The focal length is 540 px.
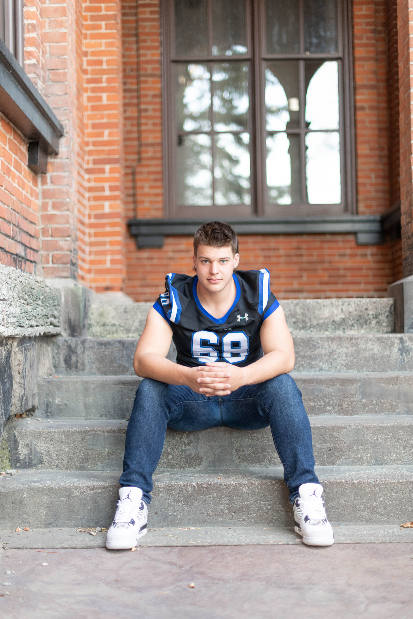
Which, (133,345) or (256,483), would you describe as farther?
(133,345)

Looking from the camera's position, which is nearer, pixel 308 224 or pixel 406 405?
pixel 406 405

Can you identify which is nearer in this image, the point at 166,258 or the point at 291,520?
the point at 291,520

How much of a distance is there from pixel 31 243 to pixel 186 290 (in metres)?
1.23

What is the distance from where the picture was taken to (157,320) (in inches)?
94.4

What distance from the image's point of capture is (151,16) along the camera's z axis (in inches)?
212

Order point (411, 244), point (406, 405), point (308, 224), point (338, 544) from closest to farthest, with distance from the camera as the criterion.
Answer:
point (338, 544), point (406, 405), point (411, 244), point (308, 224)

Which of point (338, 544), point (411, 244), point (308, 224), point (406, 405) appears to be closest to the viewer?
point (338, 544)

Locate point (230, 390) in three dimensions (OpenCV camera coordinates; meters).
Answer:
(0.10, 0.32, 2.16)

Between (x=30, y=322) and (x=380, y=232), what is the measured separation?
3.75 metres

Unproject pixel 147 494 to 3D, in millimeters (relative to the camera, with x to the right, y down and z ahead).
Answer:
(-232, 720, 2117)

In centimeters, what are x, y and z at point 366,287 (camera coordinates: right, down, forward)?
(158, -22, 538)

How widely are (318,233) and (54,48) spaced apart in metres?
2.98

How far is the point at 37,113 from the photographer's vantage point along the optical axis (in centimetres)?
297

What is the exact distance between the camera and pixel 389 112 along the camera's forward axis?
5.34m

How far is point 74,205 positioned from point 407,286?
2189mm

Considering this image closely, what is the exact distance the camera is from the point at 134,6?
5.36 metres

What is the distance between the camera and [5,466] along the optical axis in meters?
2.48

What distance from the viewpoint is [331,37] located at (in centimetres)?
544

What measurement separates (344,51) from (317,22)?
402mm

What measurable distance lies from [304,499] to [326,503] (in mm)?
208

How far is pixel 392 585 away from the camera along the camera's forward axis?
66.1 inches

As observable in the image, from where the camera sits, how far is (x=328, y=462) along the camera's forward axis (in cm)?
246
